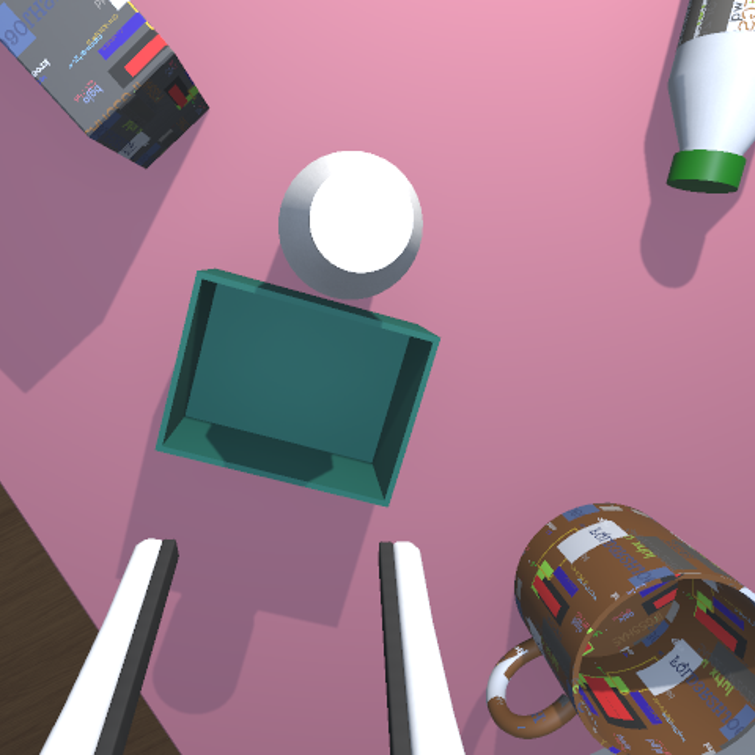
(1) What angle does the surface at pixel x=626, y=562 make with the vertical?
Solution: 0 deg
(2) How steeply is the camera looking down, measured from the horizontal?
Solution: 77 deg
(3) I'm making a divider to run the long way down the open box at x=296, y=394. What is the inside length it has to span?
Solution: 10.2 cm
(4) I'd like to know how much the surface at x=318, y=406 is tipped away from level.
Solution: 0 deg
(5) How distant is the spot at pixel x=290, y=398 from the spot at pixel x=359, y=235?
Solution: 15.8 cm
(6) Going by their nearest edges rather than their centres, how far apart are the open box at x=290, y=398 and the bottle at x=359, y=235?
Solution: 0.6 cm
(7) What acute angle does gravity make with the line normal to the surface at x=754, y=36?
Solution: 21 deg
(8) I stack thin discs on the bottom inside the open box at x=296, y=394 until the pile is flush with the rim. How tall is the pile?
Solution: 5.3 cm
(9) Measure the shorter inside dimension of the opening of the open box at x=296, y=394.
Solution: 7.5 cm
